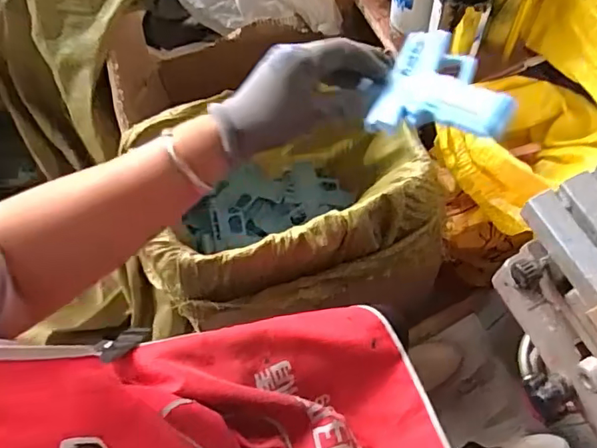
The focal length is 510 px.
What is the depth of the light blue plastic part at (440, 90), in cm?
41.9
